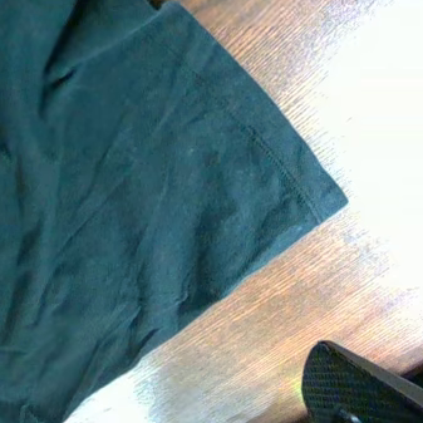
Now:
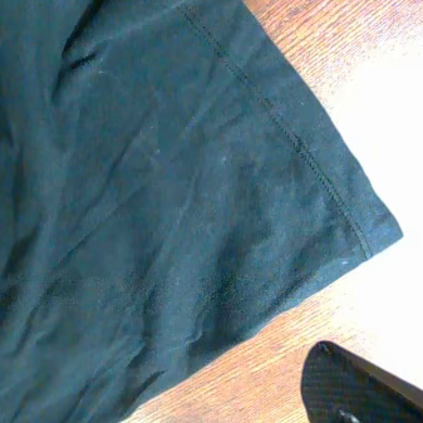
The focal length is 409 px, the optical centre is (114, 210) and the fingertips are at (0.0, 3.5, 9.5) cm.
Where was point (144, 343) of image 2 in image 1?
[140, 307]
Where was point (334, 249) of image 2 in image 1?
[290, 218]
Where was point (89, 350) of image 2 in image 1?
[96, 316]
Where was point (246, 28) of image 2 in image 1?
[199, 38]
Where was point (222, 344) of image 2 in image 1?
[204, 303]
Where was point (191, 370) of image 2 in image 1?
[181, 326]
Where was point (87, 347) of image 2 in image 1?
[94, 313]
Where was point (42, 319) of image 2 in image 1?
[54, 294]
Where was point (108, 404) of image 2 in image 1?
[117, 358]
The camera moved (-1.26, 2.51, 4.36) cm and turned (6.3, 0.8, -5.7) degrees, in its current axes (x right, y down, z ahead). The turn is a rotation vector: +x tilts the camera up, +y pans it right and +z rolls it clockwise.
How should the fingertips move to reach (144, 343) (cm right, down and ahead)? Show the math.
Same point in image 1: (140, 307)
Lens distortion: small
Corrected for the turn = (140, 307) rotated by (-6.3, -0.8, 5.7) degrees = (123, 358)
Shift in x = 123 - 144 = -21 px
Pixels from centre = 123 - 114 = 9 px
Depth = (focal length × move right - pixels from centre × move ahead) / shift = (409 × (-1.26) - 9 × 4.36) / (-21) = (-515.34 - 39.24) / (-21) = -554.58 / (-21) = 26.4 cm
Right of the camera = (x - centre x) × depth / focal length = (144 - 114) × 26.4 / 409 = 1.9 cm
Down from the camera = (y - centre y) × depth / focal length = (343 - 210) × 26.4 / 409 = 8.6 cm
Offset = (right, down, depth) - fingertips = (1.9, 8.6, 26.4) - (0.0, 3.5, 9.5) = (1.9, 5.1, 16.9) cm
Would closing now pinch that exact spot? no
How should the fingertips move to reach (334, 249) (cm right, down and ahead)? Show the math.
Same point in image 1: (290, 218)
Lens distortion: small
Corrected for the turn = (290, 218) rotated by (-6.3, -0.8, 5.7) degrees = (281, 280)
Shift in x = 281 - 334 = -53 px
Pixels from centre = 281 - 114 = 167 px
Depth = (focal length × move right - pixels from centre × move ahead) / shift = (409 × (-1.26) - 167 × 4.36) / (-53) = (-515.34 - 728.12) / (-53) = -1243.46 / (-53) = 23.5 cm
Right of the camera = (x - centre x) × depth / focal length = (334 - 114) × 23.5 / 409 = 12.6 cm
Down from the camera = (y - centre y) × depth / focal length = (249 - 210) × 23.5 / 409 = 2.2 cm
Offset = (right, down, depth) - fingertips = (12.6, 2.2, 23.5) - (0.0, 3.5, 9.5) = (12.6, -1.3, 14.0) cm
Would closing now pinch that exact spot? no
